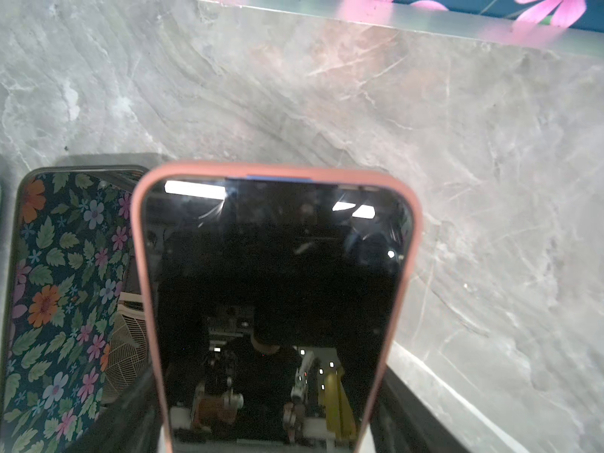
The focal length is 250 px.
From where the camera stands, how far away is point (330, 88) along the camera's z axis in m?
0.16

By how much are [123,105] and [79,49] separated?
47 mm

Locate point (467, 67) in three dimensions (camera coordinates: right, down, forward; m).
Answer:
(0.102, -0.093, 0.175)

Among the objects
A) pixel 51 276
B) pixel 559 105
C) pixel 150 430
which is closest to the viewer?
pixel 150 430

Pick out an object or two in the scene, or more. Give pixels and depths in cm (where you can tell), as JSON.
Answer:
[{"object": "salmon-pink phone case", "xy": [140, 251]}, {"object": "back rail", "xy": [430, 23], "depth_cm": 17.8}, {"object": "dark case", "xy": [70, 275], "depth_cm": 56.6}]

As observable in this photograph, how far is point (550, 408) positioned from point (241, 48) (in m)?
0.25

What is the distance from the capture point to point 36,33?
5.40 inches

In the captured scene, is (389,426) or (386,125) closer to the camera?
(389,426)

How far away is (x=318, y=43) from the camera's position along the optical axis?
0.16 m

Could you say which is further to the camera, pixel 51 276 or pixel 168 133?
pixel 51 276

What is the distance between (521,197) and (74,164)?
258 millimetres

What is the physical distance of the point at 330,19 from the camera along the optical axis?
16.7 cm

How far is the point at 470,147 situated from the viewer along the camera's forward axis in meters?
0.17

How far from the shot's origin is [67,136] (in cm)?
12.9

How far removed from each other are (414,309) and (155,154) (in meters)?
0.17

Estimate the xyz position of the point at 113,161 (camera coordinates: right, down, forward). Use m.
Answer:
(-0.109, -0.035, 0.131)

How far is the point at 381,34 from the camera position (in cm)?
17.0

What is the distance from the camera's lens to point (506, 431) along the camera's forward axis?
0.14m
